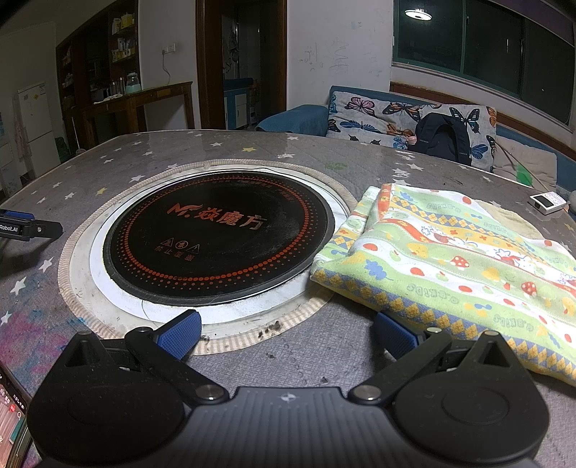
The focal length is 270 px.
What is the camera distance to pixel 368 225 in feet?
0.562

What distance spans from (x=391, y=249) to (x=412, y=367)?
83 mm

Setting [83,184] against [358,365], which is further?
[83,184]

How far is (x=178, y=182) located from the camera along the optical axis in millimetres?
281

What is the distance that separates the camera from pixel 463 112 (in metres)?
1.128

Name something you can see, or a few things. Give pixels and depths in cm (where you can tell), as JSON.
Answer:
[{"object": "folded garment", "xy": [457, 259]}, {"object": "round black induction hob", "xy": [220, 230], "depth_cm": 20.2}]

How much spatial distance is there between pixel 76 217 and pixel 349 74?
174.6cm

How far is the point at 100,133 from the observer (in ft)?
7.395

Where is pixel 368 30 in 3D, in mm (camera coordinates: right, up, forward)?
(486, 1364, 1199)

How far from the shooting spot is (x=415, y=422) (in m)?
0.041

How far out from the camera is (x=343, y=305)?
0.146 metres

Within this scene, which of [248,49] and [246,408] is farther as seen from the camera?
[248,49]

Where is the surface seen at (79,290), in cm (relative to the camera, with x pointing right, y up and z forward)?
(-15.3, -3.1, 14.5)

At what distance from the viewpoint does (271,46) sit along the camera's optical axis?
2.847 m

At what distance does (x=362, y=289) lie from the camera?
0.130 metres

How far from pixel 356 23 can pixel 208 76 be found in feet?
4.066

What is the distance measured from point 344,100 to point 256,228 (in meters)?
1.495

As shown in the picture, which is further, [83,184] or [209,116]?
[209,116]
